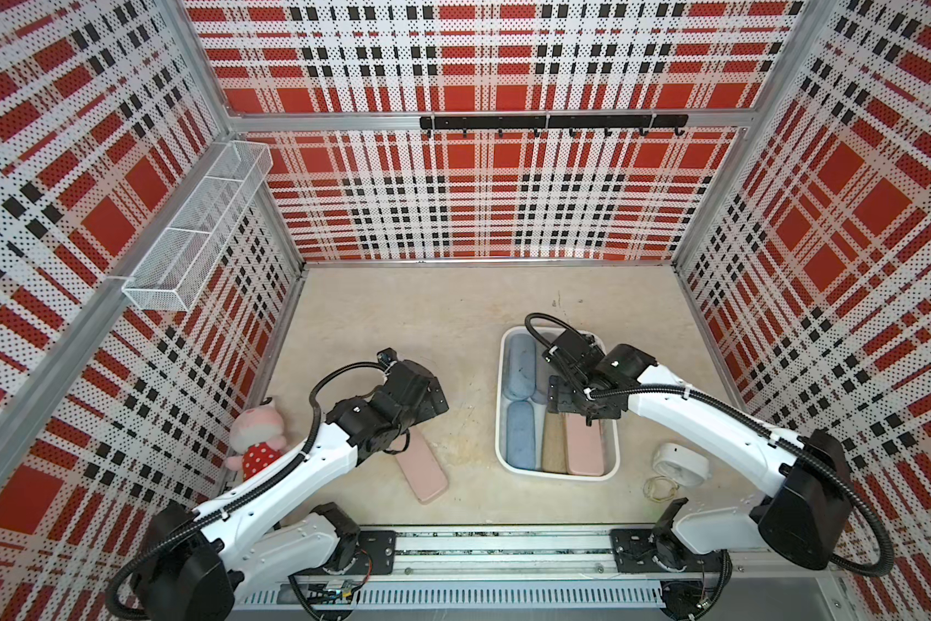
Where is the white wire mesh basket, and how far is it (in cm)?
(172, 274), 69.8 cm
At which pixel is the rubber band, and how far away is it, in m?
(674, 487), 0.814 m
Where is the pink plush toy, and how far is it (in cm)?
(251, 427), 83.5 cm
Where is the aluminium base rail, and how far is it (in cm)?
(611, 561), 74.3 cm
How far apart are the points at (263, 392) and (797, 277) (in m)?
1.214
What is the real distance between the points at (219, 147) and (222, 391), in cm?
54.0
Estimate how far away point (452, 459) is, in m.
0.867
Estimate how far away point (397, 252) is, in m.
1.278
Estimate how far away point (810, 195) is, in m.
0.795
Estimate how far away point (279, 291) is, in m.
1.196
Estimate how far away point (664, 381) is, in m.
0.526
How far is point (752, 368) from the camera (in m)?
0.965
